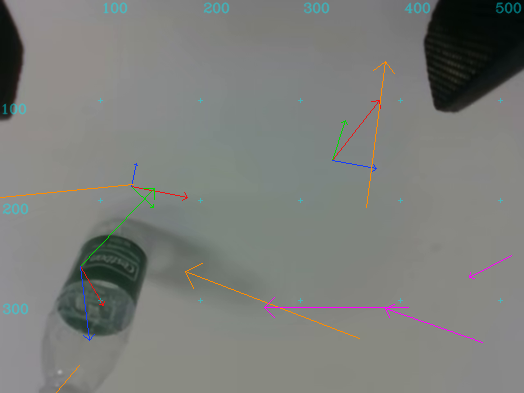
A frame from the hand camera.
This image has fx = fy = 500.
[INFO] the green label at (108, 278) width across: 5 centimeters.
